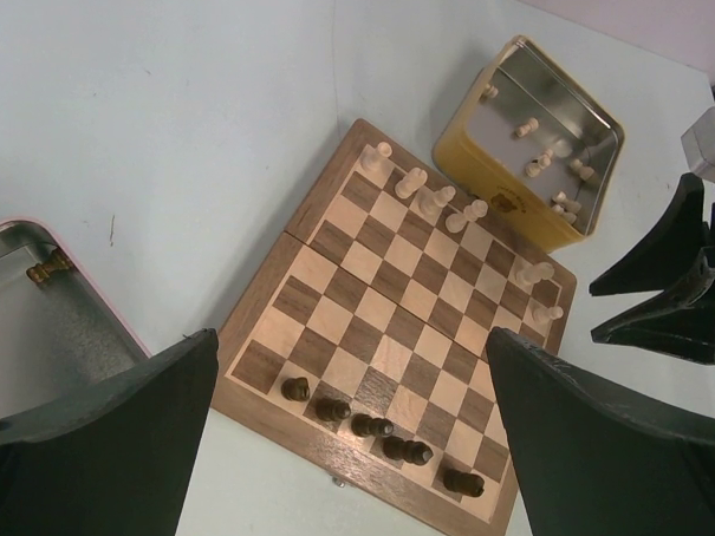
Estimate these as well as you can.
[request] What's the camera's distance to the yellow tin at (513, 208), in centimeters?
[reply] Roughly 47.9 centimeters.
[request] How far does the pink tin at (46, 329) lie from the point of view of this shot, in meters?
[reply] I'd say 0.308 meters.
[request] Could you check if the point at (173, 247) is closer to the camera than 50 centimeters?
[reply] Yes.
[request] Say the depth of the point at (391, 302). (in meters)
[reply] I'd say 0.393 meters.
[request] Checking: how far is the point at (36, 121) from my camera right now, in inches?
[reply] It's roughly 13.6 inches from the lens.
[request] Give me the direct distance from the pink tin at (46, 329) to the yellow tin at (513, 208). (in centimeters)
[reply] 42.2 centimeters or so.
